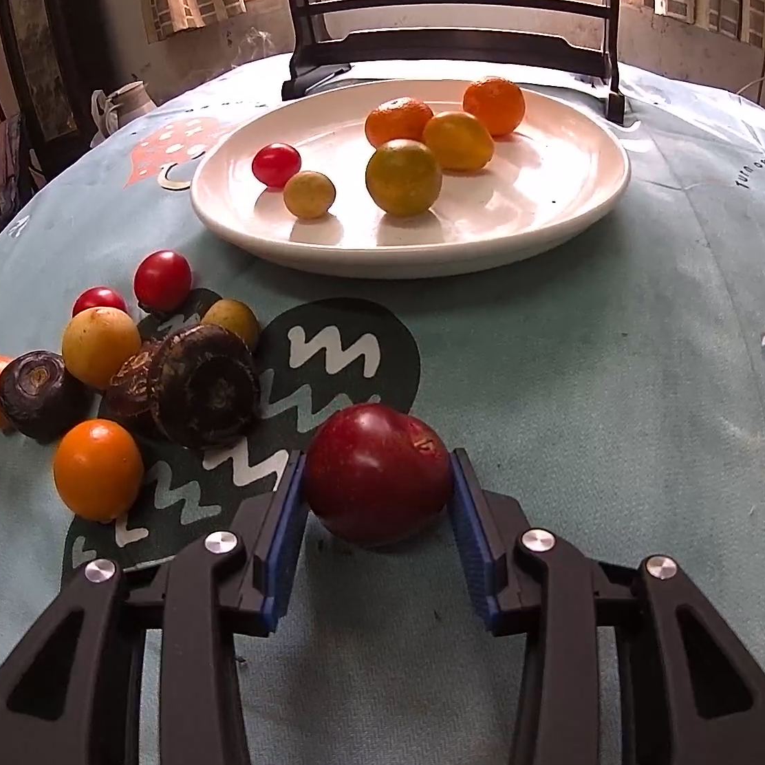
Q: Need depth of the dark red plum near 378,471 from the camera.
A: 9.8 centimeters
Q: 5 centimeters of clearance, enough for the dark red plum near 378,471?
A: yes
